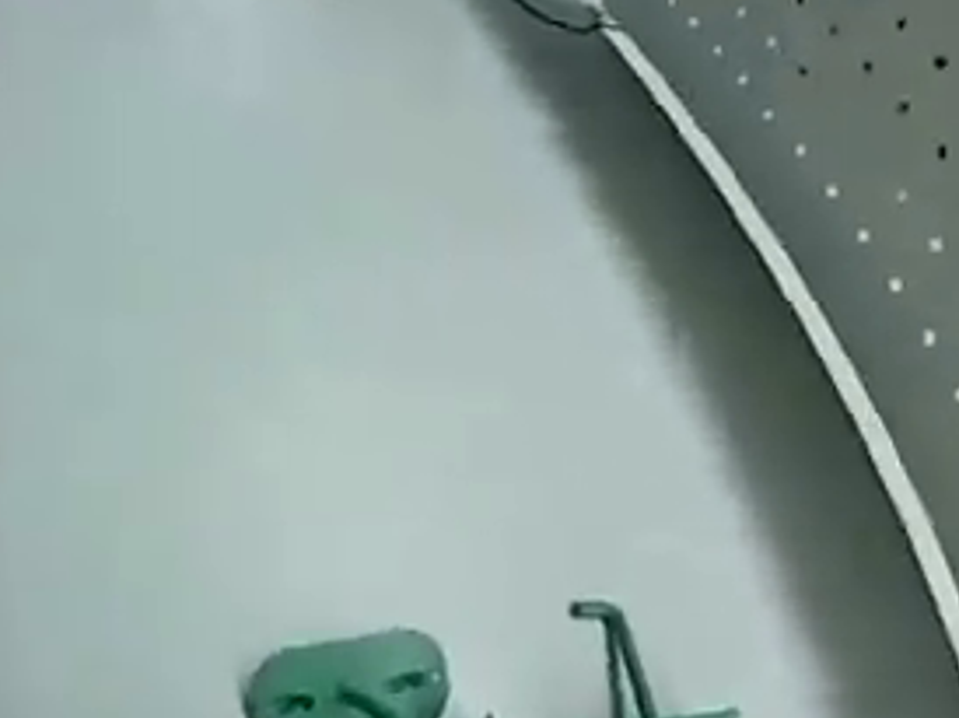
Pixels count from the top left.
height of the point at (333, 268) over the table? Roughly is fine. 0 in
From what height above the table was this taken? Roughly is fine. 6 in
